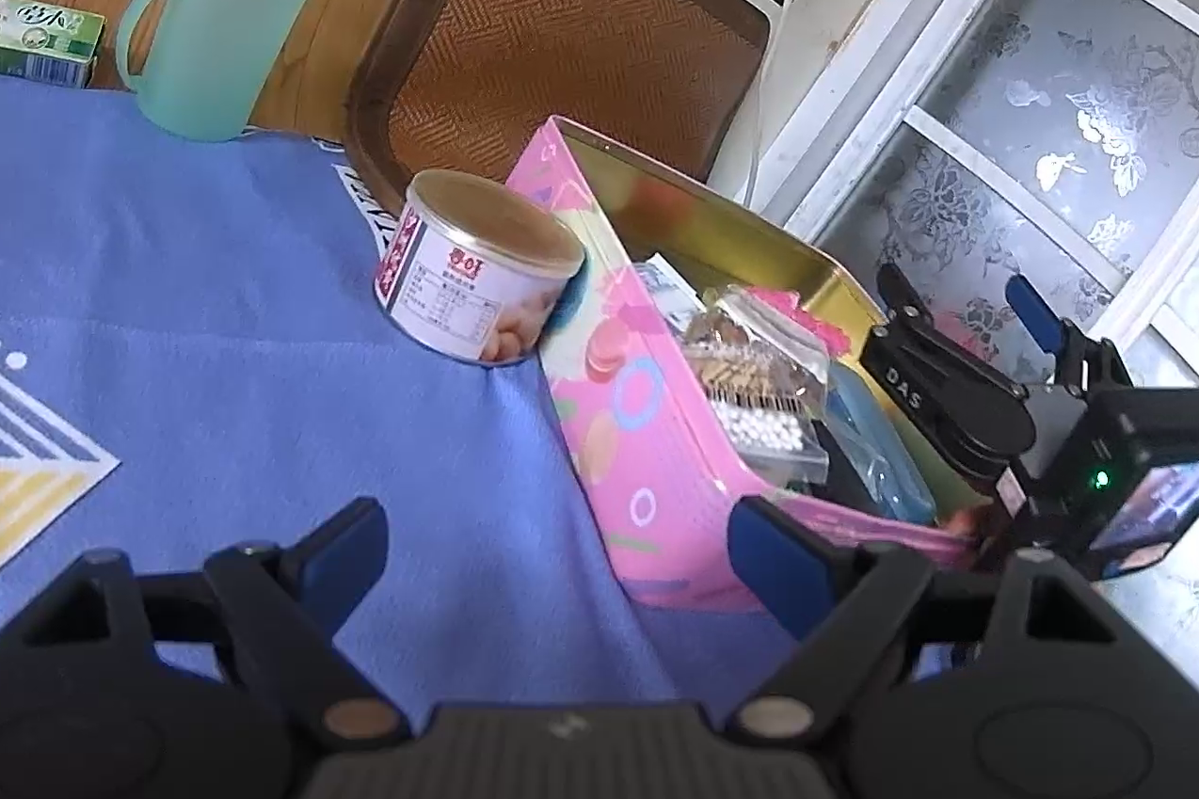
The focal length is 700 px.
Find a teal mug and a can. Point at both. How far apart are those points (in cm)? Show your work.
Teal mug: pixel (233, 7), depth: about 30.5 cm
Can: pixel (474, 270), depth: about 28.4 cm
Offset across the image: about 20.0 cm
Depth offset = 30.5 - 28.4 = 2.1 cm
Straight-line distance = sqrt(offset across the image^2 + depth offset^2) = sqrt(20.0^2 + 2.1^2) = 20.1 cm
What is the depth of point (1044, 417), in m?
0.249
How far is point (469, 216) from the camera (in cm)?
29.2
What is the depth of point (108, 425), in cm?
17.7
